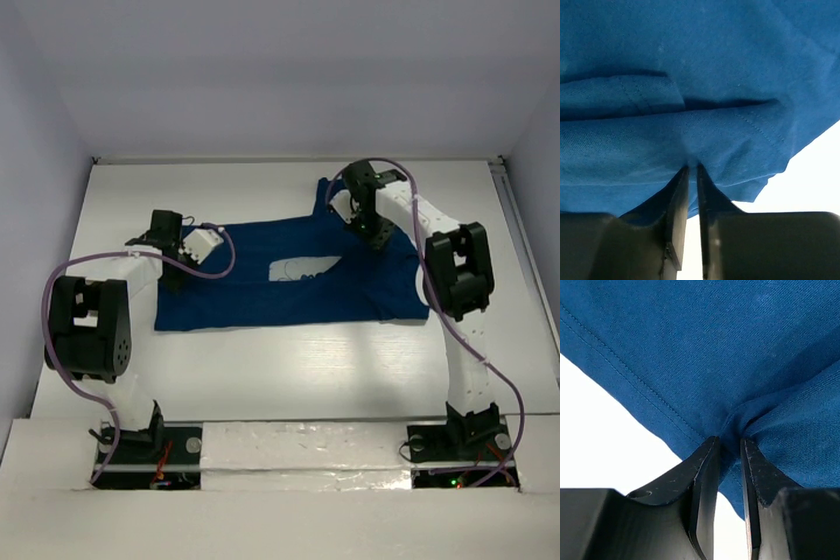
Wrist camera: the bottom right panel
### How far ahead, along the approach direction, is the t-shirt at x=793, y=331 from the gripper fingers?
Options: 12 cm | 3 cm | 6 cm | 2 cm
2 cm

### In which lateral direction, left or right, does the t-shirt at x=793, y=331 sit relative to the gripper?
Options: left | right
right

